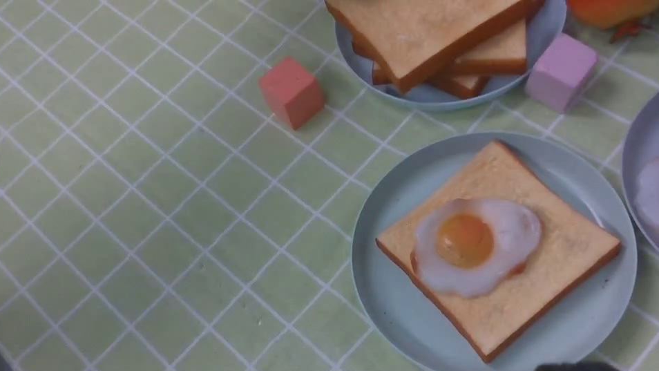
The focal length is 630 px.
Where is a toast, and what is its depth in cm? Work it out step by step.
Position in the image: (492, 318)
Edges: (431, 301), (556, 195)
Apparent size = sqrt((556 - 431)^2 + (301 - 195)^2) = 164 px
Physical size ≈ 11.1 cm
Depth = focal length * physical size / apparent size = 630 * 11.1 / 164 = 42.6 cm
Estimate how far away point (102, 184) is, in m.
0.560
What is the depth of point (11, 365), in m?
0.506
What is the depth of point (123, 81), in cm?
61.2
